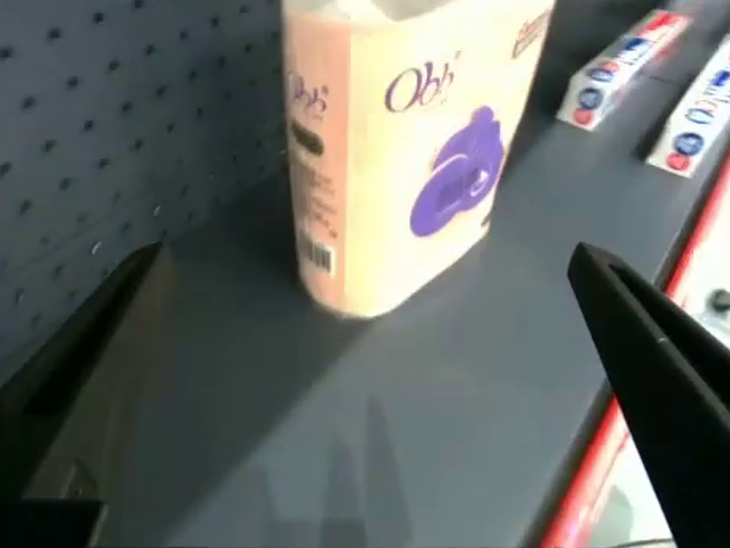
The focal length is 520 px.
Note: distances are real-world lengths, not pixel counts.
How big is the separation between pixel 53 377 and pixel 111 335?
1.2cm

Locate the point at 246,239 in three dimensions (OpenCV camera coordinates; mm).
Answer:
(-88, -26, 390)

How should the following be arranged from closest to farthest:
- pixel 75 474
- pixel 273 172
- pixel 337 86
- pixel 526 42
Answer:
pixel 75 474, pixel 337 86, pixel 526 42, pixel 273 172

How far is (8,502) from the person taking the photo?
0.06m

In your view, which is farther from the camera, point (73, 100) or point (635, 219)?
point (635, 219)

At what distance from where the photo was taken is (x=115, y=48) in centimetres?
28.5

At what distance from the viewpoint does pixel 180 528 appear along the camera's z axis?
0.25 m

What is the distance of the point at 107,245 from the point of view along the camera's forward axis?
0.33m

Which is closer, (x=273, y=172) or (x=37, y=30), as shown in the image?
(x=37, y=30)

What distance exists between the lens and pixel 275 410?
29.7 centimetres

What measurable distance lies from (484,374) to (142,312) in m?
0.24

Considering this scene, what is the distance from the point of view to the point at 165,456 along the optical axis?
278 mm

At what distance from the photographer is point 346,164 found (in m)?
0.25

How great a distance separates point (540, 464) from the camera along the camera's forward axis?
0.898 feet

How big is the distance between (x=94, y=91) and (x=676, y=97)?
0.53m

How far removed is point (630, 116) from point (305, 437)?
1.431ft

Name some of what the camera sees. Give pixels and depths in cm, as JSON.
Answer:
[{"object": "tissue pack", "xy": [405, 138], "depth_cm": 24.7}]

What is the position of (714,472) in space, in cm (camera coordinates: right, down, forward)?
(5.1, 2.9, 7.9)
